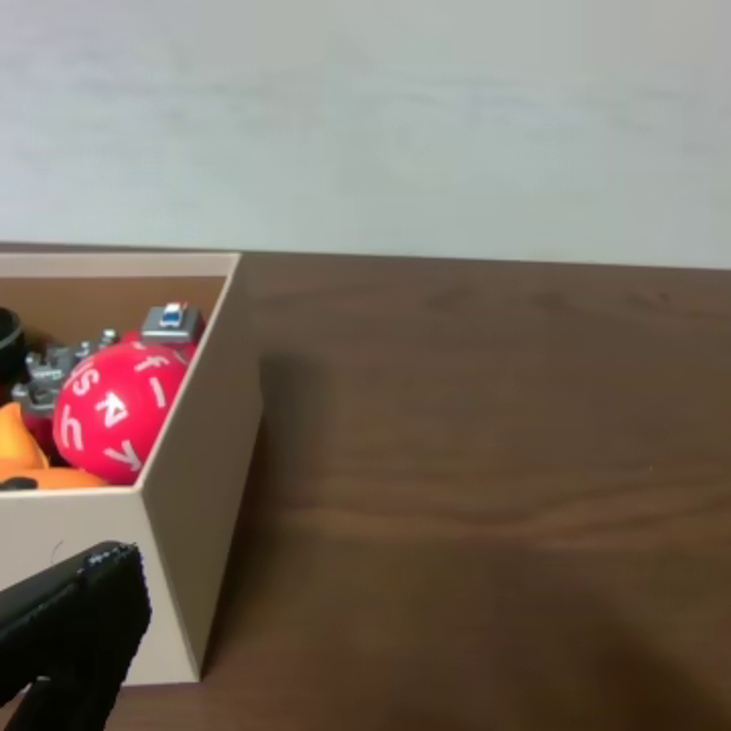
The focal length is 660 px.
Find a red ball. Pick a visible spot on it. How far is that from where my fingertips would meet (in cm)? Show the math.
Where the fingertips would meet: at (447, 604), depth ~ 9.5 cm
Red ball: at (118, 392), depth ~ 27.2 cm
Forward = object depth - fingertip depth = 27.2 - 9.5 = 17.7 cm
Right of the fingertips ~ -13.7 cm
Down from the fingertips ~ -2.2 cm
Total distance = sqrt(forward**2 + right**2 + down**2) = sqrt(17.7**2 + (-13.7)**2 + (-2.2)**2) = 22.5 cm
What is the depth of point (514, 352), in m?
0.474
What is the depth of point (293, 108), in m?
0.539
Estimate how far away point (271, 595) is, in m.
0.288
